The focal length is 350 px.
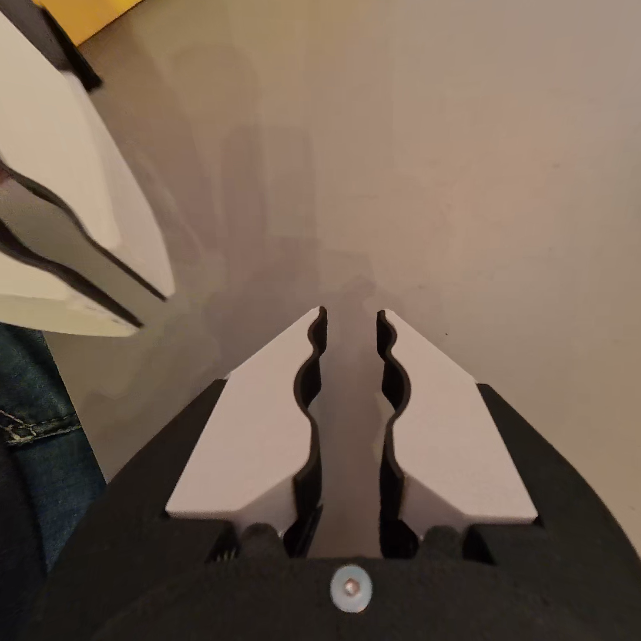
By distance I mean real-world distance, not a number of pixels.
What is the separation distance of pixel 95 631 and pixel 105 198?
0.090 meters

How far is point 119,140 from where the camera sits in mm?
233

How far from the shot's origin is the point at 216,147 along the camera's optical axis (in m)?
0.218

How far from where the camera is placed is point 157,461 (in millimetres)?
73

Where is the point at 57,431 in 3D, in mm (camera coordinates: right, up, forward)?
(-157, -70, 223)

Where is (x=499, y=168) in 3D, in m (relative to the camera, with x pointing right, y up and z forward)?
(0.093, 0.076, 0.179)

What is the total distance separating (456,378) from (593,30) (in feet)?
0.726

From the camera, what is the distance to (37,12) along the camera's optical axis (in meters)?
0.091

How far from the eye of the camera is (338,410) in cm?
16.5

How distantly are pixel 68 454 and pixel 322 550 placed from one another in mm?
165

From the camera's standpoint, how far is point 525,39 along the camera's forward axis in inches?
7.63

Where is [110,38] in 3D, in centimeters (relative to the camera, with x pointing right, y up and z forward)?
(-13.2, 17.8, 25.5)

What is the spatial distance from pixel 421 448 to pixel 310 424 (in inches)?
1.00

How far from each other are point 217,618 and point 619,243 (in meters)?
0.205

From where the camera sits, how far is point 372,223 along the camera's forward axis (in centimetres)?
18.6

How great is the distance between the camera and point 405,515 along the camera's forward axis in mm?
69

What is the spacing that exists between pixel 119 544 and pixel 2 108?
0.096m

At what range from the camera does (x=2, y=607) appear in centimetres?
17.6

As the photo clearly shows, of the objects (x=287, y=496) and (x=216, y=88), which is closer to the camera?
(x=287, y=496)
